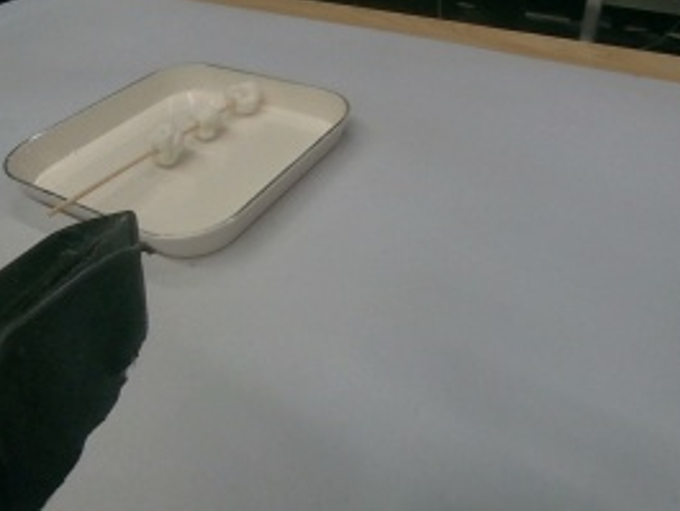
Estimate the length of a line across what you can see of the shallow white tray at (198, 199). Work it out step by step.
Physical size ≈ 15.3 cm
Opposite edges: (79, 217), (317, 90)
Size in pixels = √((317 - 79)² + (217 - 90)²) = 270 px
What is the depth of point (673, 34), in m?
1.692
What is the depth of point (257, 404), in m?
0.193
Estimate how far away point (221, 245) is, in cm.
25.3
